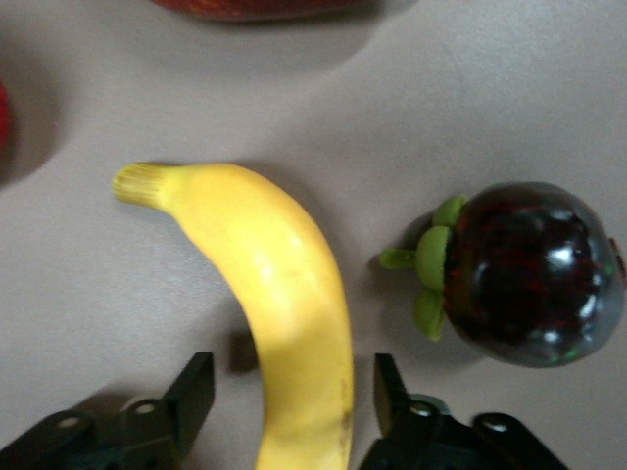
**In this picture, the dark mangosteen seen at x=529, y=274 is left of the gripper or right?**
right

**Is the banana seen at x=274, y=274 left or right of the gripper, and by how much? (in centimetres) Digits only. Count right as positive.**
-0.3

